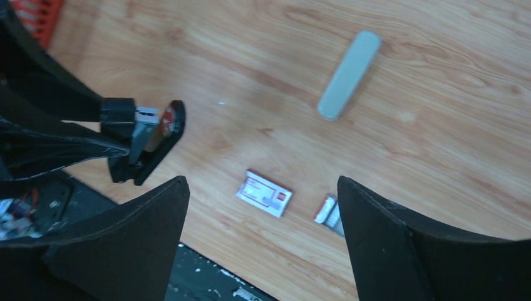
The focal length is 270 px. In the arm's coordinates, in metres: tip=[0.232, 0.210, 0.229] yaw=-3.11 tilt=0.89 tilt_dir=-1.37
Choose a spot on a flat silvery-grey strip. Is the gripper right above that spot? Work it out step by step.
Flat silvery-grey strip: at (348, 75)
Where the gripper would land: (293, 162)
Offset right in the picture ≈ 0.067 m
Offset up in the picture ≈ 0.100 m
Picture right, in the arm's axes = (cos(yaw), sin(yaw)) = (cos(-3.11), sin(-3.11)) = (-1.000, -0.032)
Picture up, in the arm's axes = (-sin(yaw), cos(yaw)) = (0.032, -1.000)
Move = offset right × picture right + offset up × picture up = 0.067 × (-1.000, -0.032) + 0.100 × (0.032, -1.000) = (-0.064, -0.102) m
Goal = tip + move = (0.232, 0.210) + (-0.064, -0.102) = (0.168, 0.108) m
Length of the move = √((-0.064)² + (-0.102)²) = 0.120 m
Lined up (within 0.02 m)? 0.120 ≥ 0.02, so no
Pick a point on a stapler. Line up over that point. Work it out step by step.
Stapler: at (145, 134)
Where the gripper would land: (293, 162)
Offset right in the picture ≈ -0.105 m
Offset up in the picture ≈ 0.031 m
Picture right, in the arm's axes = (cos(yaw), sin(yaw)) = (cos(-3.11), sin(-3.11)) = (-1.000, -0.032)
Picture up, in the arm's axes = (-sin(yaw), cos(yaw)) = (0.032, -1.000)
Move = offset right × picture right + offset up × picture up = -0.105 × (-1.000, -0.032) + 0.031 × (0.032, -1.000) = (0.106, -0.028) m
Goal = tip + move = (0.232, 0.210) + (0.106, -0.028) = (0.338, 0.182) m
Length of the move = √(0.106² + (-0.028)²) = 0.110 m
Lined up to begin with (within 0.02 m)? 0.110 ≥ 0.02, so no
